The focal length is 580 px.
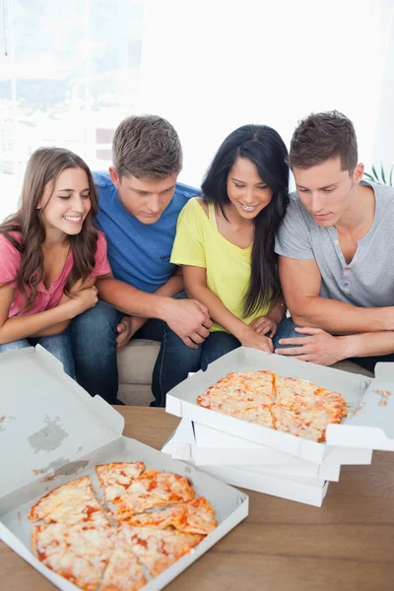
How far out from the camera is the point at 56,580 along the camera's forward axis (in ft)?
2.74

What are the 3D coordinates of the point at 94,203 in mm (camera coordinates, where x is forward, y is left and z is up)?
(1846, 325, 291)

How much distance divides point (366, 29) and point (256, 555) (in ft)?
11.5

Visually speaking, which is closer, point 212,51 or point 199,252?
point 199,252

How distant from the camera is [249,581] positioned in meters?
0.89

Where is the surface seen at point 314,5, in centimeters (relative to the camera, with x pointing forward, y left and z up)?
(356, -72, 177)

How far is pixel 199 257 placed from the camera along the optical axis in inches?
78.0

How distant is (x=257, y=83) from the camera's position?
371 centimetres

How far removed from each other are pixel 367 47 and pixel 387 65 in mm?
166

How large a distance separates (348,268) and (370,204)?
0.21 m

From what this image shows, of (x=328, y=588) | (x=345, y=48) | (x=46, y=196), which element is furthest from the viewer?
(x=345, y=48)

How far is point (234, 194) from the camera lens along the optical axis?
1.80m

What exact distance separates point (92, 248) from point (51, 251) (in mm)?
128

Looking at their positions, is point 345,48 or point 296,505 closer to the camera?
point 296,505

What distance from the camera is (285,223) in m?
1.89

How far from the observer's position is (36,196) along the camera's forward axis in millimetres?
1751

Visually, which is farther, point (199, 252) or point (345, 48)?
point (345, 48)

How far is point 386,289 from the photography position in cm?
190

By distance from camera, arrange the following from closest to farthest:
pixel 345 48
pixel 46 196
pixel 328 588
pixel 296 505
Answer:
pixel 328 588 < pixel 296 505 < pixel 46 196 < pixel 345 48

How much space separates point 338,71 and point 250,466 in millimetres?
3220

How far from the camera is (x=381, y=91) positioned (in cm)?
369

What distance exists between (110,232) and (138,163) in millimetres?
344

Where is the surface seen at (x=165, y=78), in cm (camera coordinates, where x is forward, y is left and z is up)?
(369, 20, 137)
